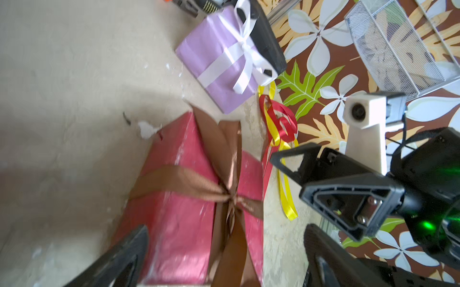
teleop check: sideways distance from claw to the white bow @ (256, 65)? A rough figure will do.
5 centimeters right.

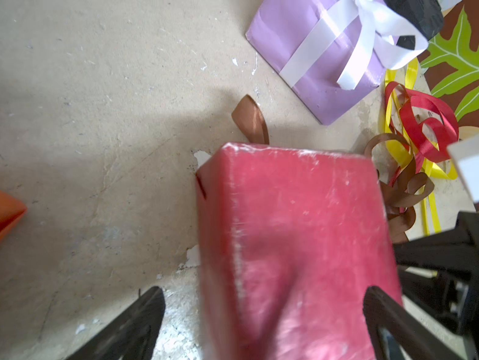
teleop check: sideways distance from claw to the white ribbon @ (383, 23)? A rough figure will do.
11 centimeters right.

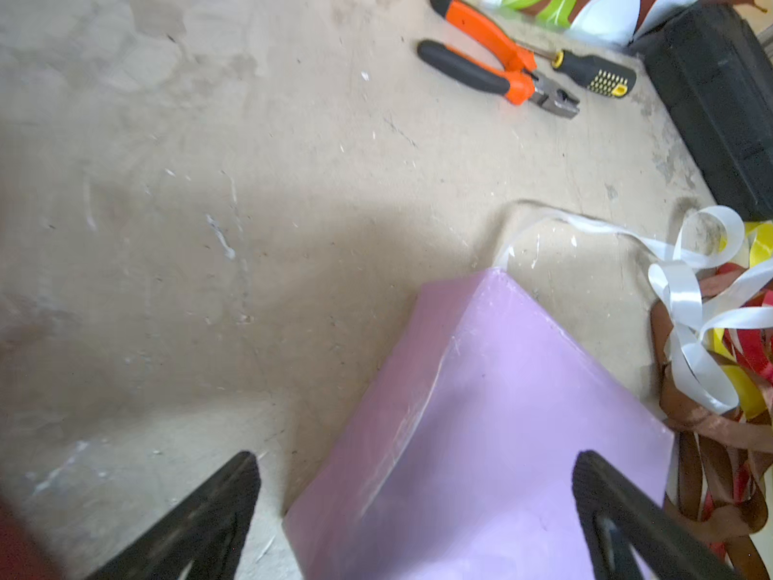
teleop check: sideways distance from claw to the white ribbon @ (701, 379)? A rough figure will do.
25 centimeters right.

